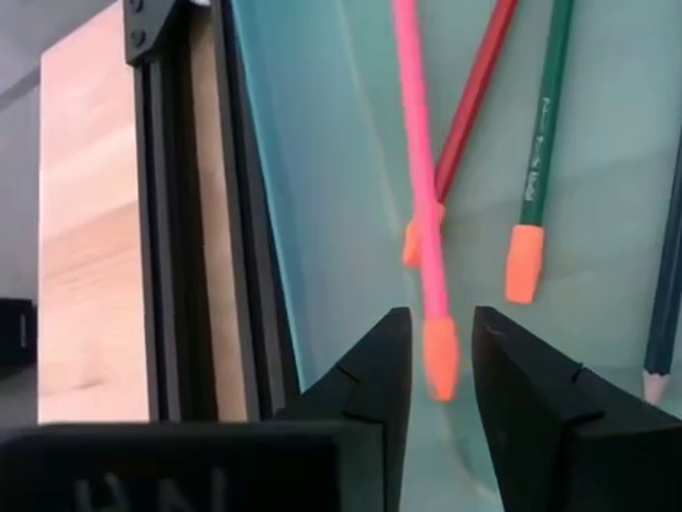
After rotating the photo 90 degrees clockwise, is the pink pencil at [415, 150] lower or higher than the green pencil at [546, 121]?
higher

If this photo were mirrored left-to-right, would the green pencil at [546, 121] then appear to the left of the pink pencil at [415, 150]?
yes

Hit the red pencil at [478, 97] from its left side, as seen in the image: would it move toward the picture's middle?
no

